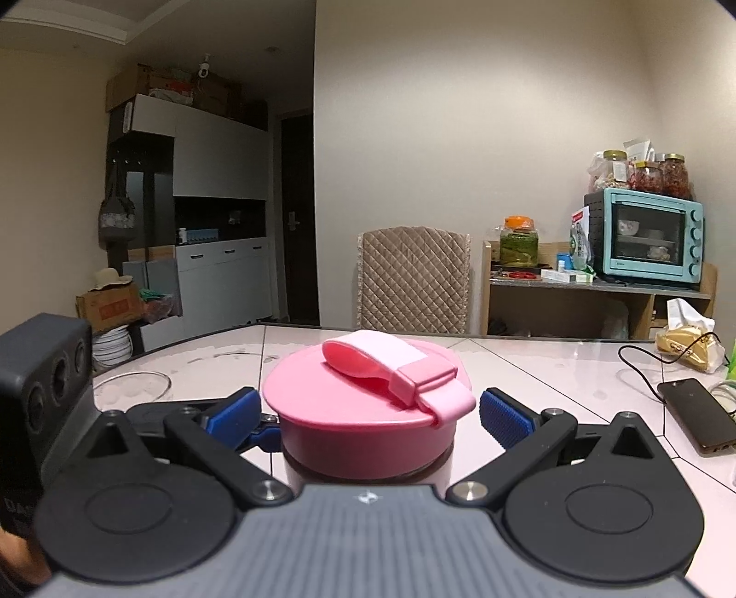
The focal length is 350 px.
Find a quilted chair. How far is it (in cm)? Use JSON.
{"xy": [414, 280], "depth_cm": 119.6}
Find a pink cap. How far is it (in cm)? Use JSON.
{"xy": [363, 428], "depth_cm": 9.3}
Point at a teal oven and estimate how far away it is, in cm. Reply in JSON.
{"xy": [644, 239], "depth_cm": 83.3}
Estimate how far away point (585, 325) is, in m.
1.06
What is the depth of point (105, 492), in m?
0.05
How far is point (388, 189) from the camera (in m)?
1.30
